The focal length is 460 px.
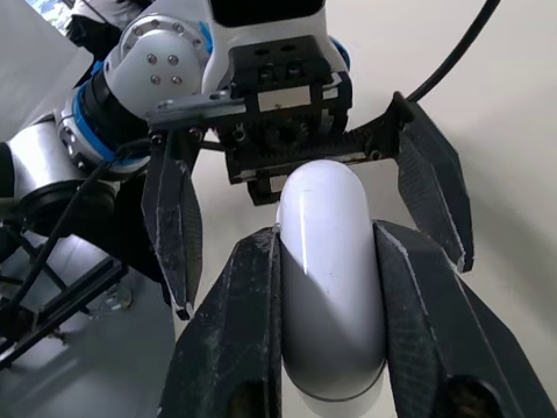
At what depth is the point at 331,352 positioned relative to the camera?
0.250 feet

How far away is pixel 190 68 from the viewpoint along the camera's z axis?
9.87 inches

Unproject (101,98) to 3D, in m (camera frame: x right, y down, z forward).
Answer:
(-0.108, -0.067, 0.276)

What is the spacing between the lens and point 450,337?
0.201ft

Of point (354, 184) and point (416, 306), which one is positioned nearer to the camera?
point (416, 306)

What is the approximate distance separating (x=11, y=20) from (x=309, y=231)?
2.857ft

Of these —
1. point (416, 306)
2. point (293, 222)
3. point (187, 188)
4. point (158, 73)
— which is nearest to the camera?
point (416, 306)

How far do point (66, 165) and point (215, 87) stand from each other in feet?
0.559

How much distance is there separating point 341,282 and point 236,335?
23mm

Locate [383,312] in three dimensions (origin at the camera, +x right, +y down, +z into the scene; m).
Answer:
(0.018, 0.018, 0.080)

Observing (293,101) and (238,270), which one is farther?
(293,101)

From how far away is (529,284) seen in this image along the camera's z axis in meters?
0.203

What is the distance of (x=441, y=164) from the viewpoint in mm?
141

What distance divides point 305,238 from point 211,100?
3.71 inches

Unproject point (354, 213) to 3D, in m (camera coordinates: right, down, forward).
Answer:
(0.015, 0.001, 0.089)

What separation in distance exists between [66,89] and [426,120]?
0.794 metres

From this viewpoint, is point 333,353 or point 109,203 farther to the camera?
point 109,203

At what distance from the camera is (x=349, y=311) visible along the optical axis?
77 mm

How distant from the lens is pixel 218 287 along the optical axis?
0.231ft

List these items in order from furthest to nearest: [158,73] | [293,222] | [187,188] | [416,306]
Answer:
1. [158,73]
2. [187,188]
3. [293,222]
4. [416,306]

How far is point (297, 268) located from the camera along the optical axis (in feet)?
0.269

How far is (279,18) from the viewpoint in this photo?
157 mm

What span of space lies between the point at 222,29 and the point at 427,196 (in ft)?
0.299
